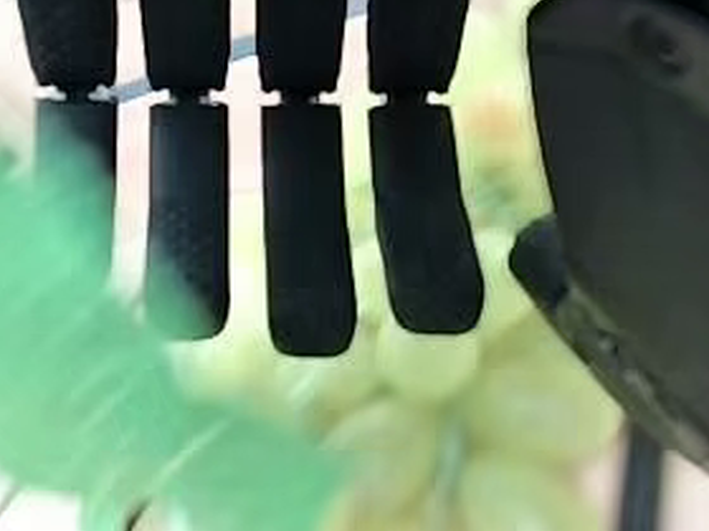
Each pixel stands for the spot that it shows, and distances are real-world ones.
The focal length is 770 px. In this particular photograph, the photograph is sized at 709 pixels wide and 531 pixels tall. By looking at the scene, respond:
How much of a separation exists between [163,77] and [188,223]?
0.077 ft

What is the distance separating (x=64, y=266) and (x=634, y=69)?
67mm

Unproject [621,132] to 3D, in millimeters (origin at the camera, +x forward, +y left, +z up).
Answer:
(70, -22, 12)

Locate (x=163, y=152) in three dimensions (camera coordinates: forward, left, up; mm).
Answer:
(114, 29, 17)

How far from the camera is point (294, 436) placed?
131 millimetres

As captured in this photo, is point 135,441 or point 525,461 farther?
point 525,461

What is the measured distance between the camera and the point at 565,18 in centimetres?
6.6

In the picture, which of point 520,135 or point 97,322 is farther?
point 520,135

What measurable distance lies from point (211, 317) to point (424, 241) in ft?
0.107

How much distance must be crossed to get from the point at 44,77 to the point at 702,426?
0.306 feet

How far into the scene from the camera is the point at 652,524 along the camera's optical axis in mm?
163

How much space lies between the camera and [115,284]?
98 millimetres

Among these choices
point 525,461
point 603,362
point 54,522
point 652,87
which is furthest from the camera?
point 54,522

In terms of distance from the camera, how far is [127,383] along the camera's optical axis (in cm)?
10.6

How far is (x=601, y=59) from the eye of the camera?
0.215 feet

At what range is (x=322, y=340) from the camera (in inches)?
4.58

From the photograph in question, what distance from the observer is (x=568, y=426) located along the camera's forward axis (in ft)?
0.530
